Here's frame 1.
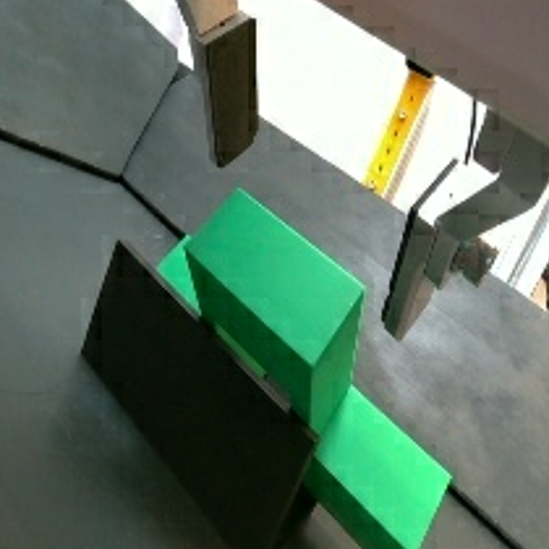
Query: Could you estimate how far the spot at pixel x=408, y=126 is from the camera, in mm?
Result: 549
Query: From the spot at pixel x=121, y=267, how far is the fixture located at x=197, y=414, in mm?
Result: 65
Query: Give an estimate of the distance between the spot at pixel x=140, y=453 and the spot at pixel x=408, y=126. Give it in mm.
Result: 490
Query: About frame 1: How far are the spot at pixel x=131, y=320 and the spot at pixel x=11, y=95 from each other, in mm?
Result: 325
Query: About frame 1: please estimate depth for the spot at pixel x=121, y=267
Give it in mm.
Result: 194
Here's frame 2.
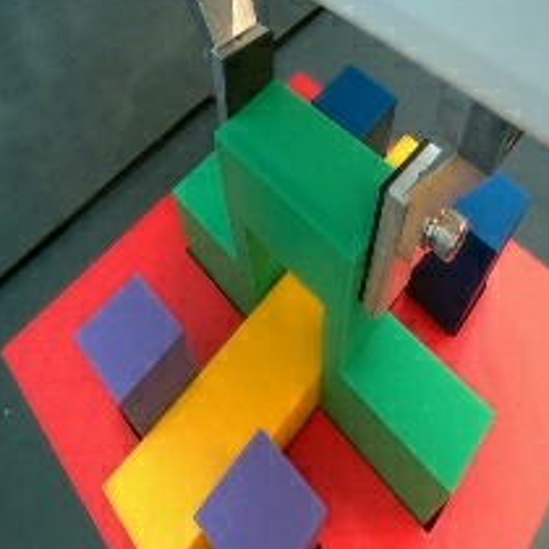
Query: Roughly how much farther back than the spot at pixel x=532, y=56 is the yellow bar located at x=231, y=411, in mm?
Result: 110
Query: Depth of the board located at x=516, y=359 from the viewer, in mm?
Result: 198
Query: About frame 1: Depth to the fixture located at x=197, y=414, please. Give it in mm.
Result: 170
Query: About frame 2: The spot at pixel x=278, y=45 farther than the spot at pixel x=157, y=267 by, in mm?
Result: 175
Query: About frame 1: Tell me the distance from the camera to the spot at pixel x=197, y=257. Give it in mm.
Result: 150
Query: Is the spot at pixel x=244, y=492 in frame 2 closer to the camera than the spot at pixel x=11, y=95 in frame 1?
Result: yes
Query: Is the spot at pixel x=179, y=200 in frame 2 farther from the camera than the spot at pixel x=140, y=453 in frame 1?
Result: yes
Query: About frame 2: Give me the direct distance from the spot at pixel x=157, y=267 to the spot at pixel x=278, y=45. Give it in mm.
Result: 250
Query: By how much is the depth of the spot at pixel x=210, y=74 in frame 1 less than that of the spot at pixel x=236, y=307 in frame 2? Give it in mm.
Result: 74
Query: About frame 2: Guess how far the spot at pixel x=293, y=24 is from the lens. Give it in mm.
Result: 404
